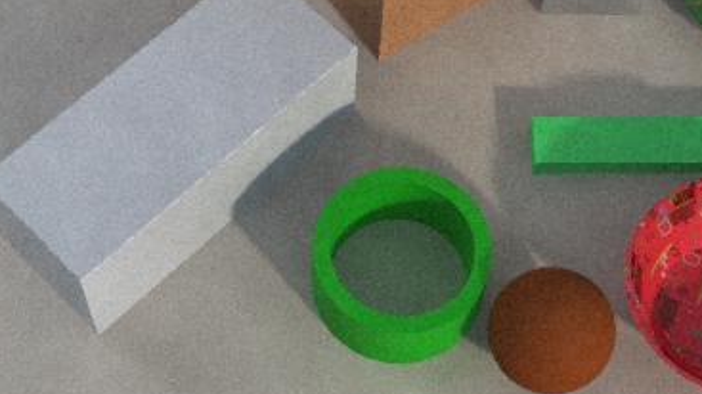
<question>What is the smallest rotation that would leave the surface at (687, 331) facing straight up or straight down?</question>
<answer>0 deg</answer>
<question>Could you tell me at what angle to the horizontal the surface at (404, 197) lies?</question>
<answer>90 deg</answer>
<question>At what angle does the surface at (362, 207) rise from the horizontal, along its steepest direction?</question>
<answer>90 deg</answer>
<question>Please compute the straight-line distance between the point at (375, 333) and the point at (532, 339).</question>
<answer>8.1 centimeters</answer>
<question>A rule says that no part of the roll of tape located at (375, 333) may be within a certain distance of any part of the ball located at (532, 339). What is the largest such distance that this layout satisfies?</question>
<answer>0.7 centimeters</answer>
